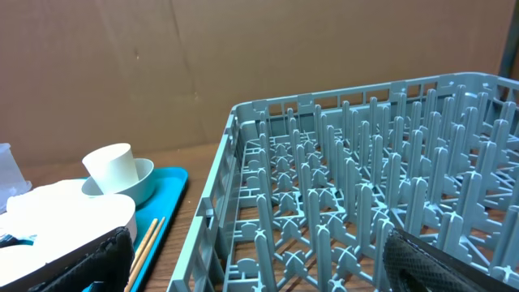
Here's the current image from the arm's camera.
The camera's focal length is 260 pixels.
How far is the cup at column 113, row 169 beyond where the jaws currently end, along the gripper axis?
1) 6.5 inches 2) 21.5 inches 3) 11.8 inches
3)
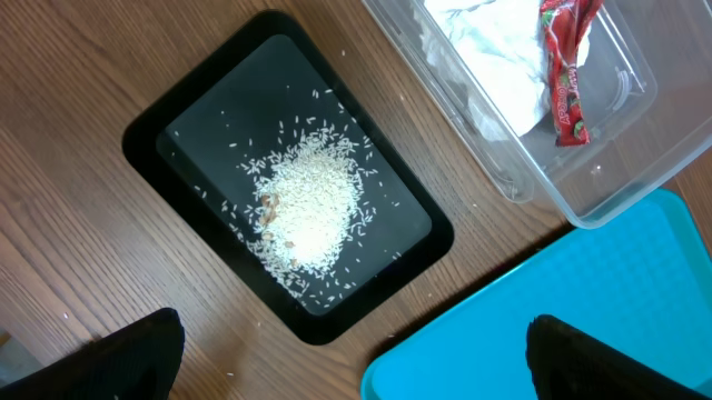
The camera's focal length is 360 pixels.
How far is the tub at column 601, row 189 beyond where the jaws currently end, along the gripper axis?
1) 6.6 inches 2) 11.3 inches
2)
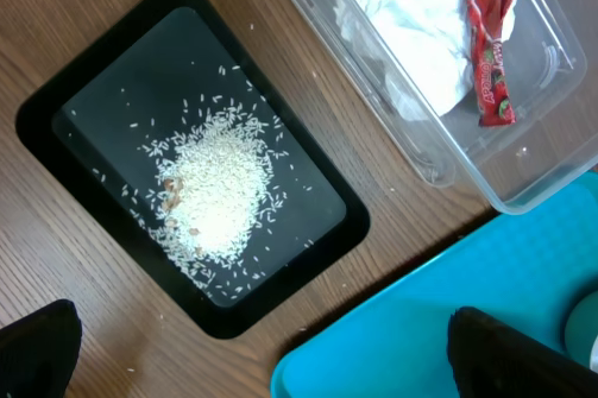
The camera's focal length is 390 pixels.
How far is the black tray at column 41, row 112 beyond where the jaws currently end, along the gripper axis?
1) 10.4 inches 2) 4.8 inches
1)
